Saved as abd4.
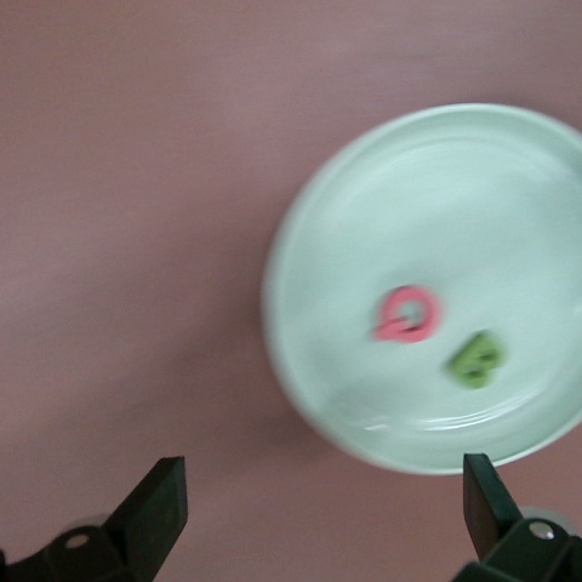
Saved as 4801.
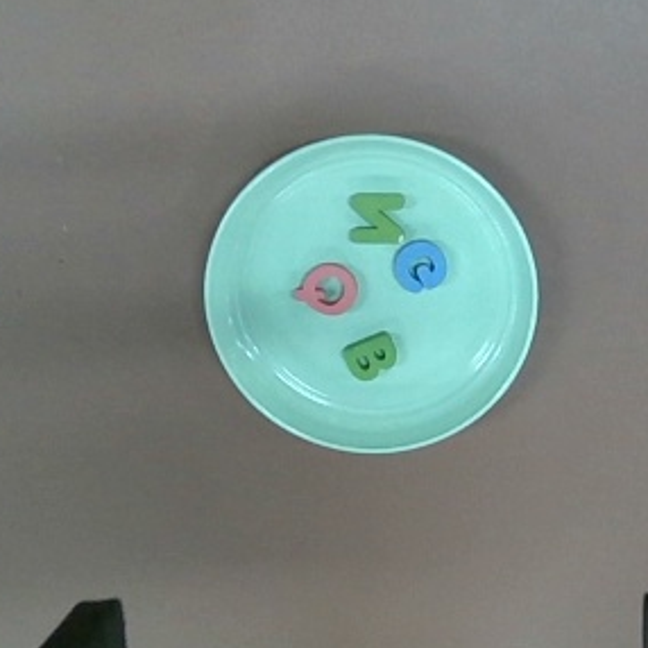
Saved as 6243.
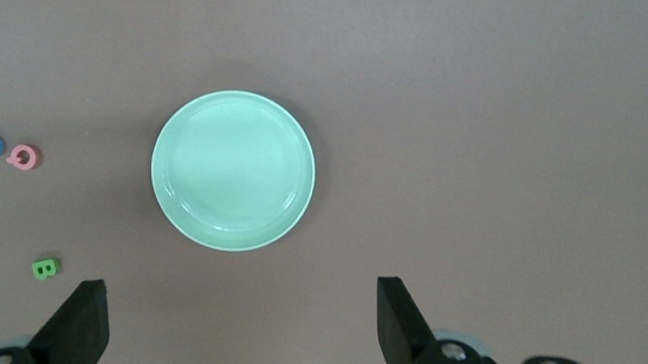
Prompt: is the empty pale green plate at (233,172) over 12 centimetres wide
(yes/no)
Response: Yes

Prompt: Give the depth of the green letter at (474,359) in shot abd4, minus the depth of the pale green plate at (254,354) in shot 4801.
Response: -27.7 centimetres

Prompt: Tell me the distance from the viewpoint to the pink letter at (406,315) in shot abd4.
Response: 26.1 centimetres

